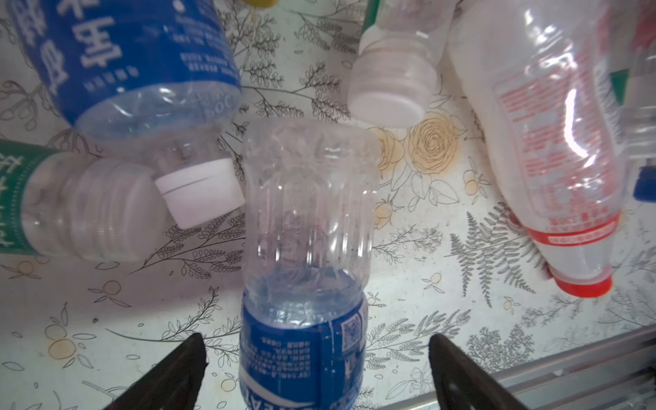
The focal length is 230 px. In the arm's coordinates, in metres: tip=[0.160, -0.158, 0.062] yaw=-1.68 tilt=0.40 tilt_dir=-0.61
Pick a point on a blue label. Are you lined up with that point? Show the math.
Blue label: at (103, 47)
Spot straight below the gripper: (298, 287)
Error right in the picture ≈ -0.061 m
Error up in the picture ≈ 0.098 m
Picture right, in the arm's axes = (cos(yaw), sin(yaw)) = (cos(-1.68), sin(-1.68)) = (-0.109, -0.994)
Picture up, in the arm's axes = (-sin(yaw), cos(yaw)) = (0.994, -0.109)
Move = error right × picture right + error up × picture up = -0.061 × (-0.109, -0.994) + 0.098 × (0.994, -0.109) = (0.104, 0.050) m
Goal = tip + move = (0.160, -0.158) + (0.104, 0.050) = (0.264, -0.108) m
Distance to move = √(0.104² + 0.050²) = 0.115 m
Lined up (within 0.02 m)? 0.115 ≥ 0.02, so no
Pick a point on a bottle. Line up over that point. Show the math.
Bottle: at (135, 66)
Spot straight below the gripper: (298, 287)
Error right in the picture ≈ -0.055 m
Error up in the picture ≈ 0.095 m
Picture right, in the arm's axes = (cos(yaw), sin(yaw)) = (cos(-1.68), sin(-1.68)) = (-0.109, -0.994)
Picture up, in the arm's axes = (-sin(yaw), cos(yaw)) = (0.994, -0.109)
Move = error right × picture right + error up × picture up = -0.055 × (-0.109, -0.994) + 0.095 × (0.994, -0.109) = (0.100, 0.044) m
Goal = tip + move = (0.160, -0.158) + (0.100, 0.044) = (0.260, -0.114) m
Distance to move = √(0.100² + 0.044²) = 0.109 m
Lined up to begin with (within 0.02 m)? 0.109 ≥ 0.02, so no
